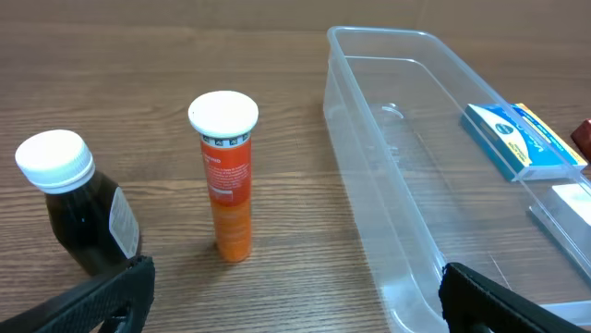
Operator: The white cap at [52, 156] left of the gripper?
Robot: Yep.
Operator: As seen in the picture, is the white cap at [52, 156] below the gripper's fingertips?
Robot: Nope.
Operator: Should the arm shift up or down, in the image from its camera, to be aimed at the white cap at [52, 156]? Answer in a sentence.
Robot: That's a move up.
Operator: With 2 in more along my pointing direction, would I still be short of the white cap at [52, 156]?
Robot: Yep.
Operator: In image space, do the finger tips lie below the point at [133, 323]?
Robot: Nope.
